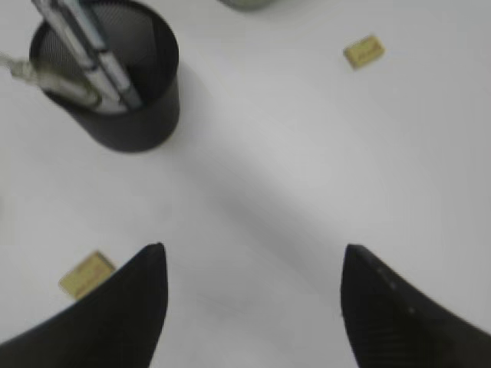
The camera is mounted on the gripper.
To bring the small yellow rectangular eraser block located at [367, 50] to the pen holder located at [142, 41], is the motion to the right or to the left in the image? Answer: left
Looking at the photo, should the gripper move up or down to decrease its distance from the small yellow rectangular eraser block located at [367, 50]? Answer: up
